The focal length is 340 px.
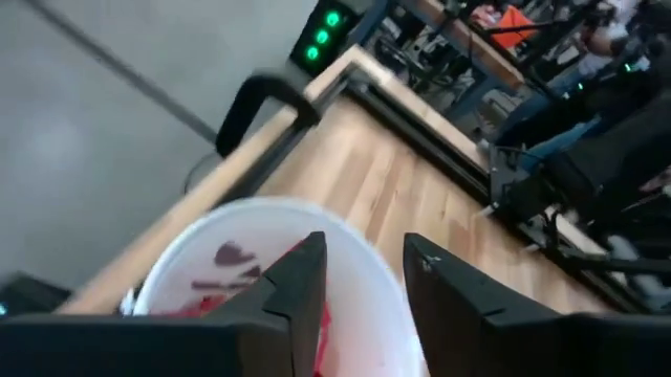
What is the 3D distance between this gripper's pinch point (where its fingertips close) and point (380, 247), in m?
0.288

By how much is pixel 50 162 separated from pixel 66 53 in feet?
1.813

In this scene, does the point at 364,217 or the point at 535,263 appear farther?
the point at 535,263

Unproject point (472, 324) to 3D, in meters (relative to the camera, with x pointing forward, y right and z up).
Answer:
(0.064, 0.025, -0.025)

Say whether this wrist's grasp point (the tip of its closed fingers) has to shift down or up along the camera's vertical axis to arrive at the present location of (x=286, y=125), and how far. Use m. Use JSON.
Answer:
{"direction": "up", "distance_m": 0.099}

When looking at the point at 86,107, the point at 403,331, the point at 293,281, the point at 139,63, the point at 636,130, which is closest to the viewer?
the point at 293,281

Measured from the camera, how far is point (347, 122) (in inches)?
19.78

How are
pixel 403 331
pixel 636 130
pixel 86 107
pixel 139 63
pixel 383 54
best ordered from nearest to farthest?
1. pixel 403 331
2. pixel 636 130
3. pixel 86 107
4. pixel 139 63
5. pixel 383 54

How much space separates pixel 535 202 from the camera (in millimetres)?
554

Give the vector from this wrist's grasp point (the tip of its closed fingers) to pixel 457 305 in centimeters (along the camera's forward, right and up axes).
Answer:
(-4.1, 1.4, -0.4)

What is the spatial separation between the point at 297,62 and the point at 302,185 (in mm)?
1939

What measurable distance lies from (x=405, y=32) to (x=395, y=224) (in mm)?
2819

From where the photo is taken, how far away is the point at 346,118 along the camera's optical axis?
50.6cm

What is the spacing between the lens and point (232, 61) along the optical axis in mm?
1880

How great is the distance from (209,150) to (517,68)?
53.33 inches

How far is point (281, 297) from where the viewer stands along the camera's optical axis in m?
0.064

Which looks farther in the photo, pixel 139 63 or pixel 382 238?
pixel 139 63

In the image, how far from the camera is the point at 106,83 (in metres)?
1.357

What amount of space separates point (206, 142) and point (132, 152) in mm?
290

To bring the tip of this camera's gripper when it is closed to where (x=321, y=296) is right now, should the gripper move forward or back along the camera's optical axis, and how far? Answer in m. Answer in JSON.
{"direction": "back", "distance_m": 0.020}

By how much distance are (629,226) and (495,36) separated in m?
1.044

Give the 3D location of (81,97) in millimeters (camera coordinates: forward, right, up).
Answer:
(1261, -963, 352)

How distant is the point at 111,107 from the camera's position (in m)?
1.305

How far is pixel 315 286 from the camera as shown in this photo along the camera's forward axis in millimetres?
78

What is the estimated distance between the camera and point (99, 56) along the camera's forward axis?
141.7 cm

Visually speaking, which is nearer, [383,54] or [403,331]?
[403,331]

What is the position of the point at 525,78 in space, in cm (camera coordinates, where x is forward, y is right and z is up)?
(142.7, 79.5, 48.2)
